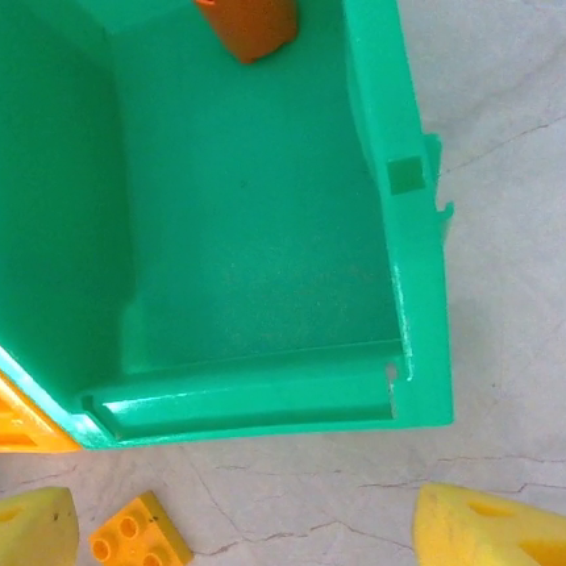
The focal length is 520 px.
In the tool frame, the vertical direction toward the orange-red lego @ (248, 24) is up.
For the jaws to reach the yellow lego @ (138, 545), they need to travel 3.8 centimeters to the left, 9.2 centimeters down and 7.0 centimeters forward.
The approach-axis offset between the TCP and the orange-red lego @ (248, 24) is 13.0 centimeters.
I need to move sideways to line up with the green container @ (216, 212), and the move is 0.9 centimeters to the left.
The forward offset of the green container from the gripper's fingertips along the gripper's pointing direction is 12.6 centimeters.
